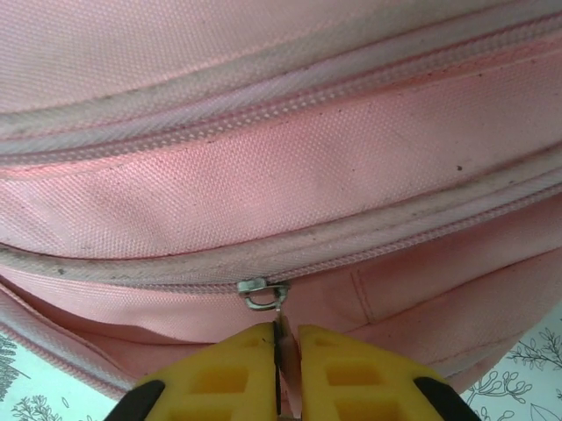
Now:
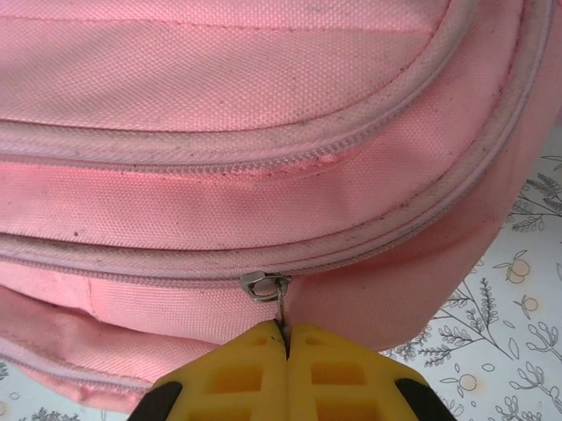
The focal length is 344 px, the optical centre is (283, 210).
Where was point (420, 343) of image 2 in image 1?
hidden
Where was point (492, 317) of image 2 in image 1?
hidden
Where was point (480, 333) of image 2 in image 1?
hidden
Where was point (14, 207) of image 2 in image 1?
out of view
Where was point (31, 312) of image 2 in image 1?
out of view
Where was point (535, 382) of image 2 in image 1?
out of view
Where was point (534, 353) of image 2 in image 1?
hidden
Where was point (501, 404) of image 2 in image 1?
out of view
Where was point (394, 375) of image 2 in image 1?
on the gripper
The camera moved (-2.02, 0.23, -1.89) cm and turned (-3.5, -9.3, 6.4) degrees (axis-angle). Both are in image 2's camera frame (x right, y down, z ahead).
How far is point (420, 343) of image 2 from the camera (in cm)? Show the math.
Match in image 1: hidden, so can't triangulate
Depth by eye ≈ 19.2 cm
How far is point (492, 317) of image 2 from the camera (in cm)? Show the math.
Match in image 1: hidden, so can't triangulate
Depth by eye ≈ 18.8 cm
